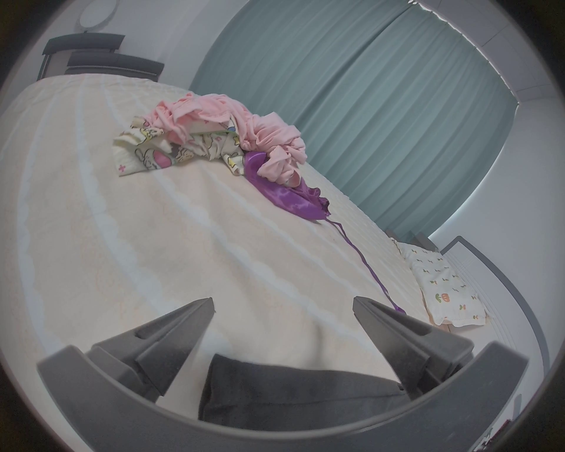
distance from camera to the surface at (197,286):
95 millimetres.
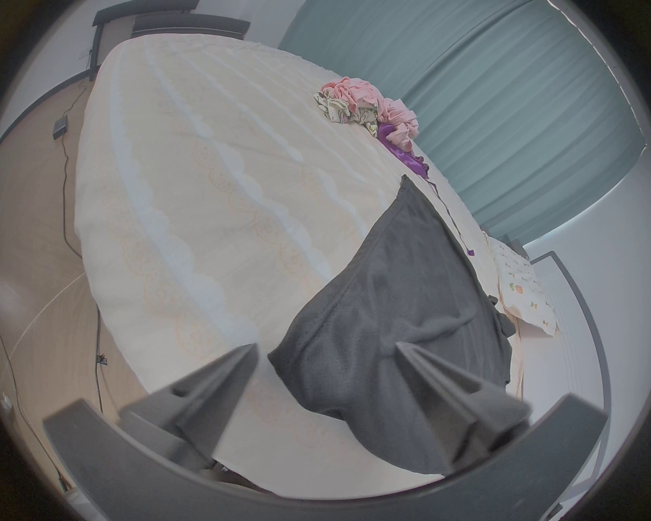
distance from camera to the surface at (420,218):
272 millimetres.
